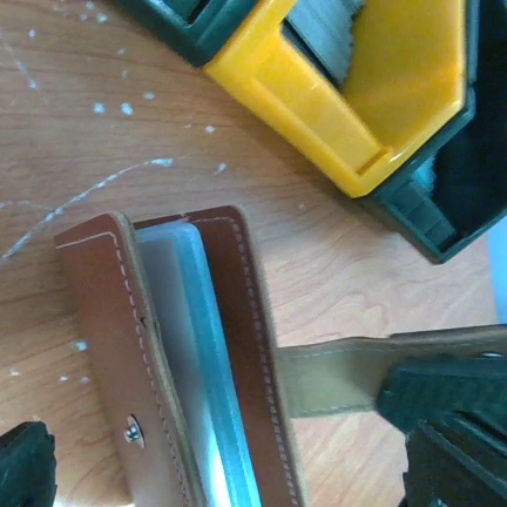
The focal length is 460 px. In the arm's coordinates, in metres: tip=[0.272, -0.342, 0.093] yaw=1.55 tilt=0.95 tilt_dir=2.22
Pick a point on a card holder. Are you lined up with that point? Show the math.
Card holder: pixel (99, 251)
Going straight down, the gripper lands at: (46, 406)
Gap right in the image ≈ -0.004 m
Gap up in the image ≈ 0.047 m
Image right, in the arm's axes = (cos(yaw), sin(yaw)) = (cos(1.55), sin(1.55)) = (0.021, 1.000)
Image up, in the arm's axes = (-sin(yaw), cos(yaw)) = (-1.000, 0.021)
Move = gap right * image right + gap up * image up = -0.004 * (0.021, 1.000) + 0.047 * (-1.000, 0.021) = (-0.047, -0.003) m
Goal = tip + move = (0.272, -0.342) + (-0.047, -0.003) = (0.225, -0.345) m
Distance to move = sqrt((-0.047)^2 + (-0.003)^2) = 0.047 m
Lined up (within 0.02 m)? 0.047 >= 0.02, so no
